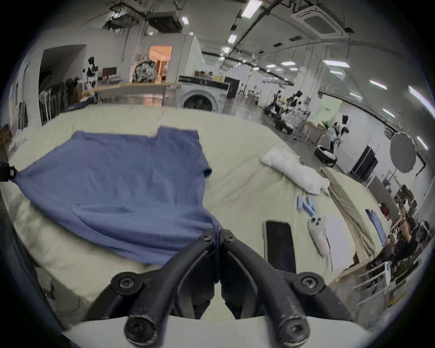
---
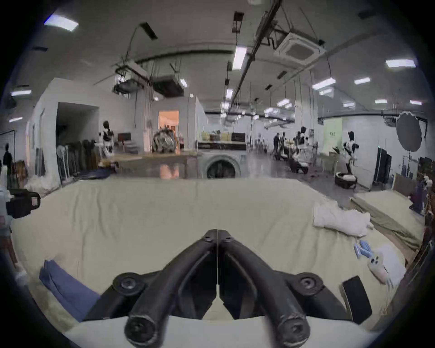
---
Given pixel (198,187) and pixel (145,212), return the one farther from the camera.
The more distant is pixel (198,187).
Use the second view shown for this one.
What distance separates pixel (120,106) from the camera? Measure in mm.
Maybe 4219 mm.
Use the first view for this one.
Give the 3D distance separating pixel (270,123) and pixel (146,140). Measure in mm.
About 4890 mm.
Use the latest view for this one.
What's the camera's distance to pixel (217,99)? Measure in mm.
The camera is 7531 mm from pixel (217,99).
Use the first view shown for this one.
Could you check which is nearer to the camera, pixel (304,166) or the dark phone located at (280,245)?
Going with the dark phone located at (280,245).
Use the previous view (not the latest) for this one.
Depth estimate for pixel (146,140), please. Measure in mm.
About 438 mm from the camera.
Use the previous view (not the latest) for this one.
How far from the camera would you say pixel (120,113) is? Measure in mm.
Somewhere near 620 mm.
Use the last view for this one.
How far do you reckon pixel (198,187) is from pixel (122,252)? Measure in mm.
That's roughly 584 mm.
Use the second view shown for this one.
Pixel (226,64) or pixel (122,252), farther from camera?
I'd go with pixel (226,64).
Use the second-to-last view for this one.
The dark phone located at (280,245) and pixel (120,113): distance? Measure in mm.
Close to 1021 mm.
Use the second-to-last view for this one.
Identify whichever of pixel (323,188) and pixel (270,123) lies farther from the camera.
It's pixel (270,123).
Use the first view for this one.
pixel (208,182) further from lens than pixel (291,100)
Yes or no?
no
